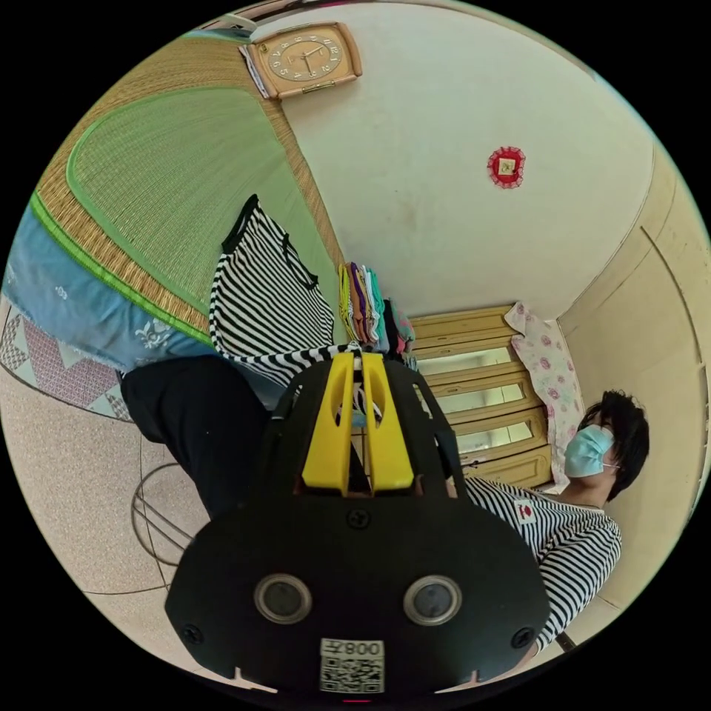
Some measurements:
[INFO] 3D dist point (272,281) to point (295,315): 5.6 inches
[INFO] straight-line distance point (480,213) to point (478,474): 87.5 inches
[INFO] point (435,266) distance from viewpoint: 63.2 inches
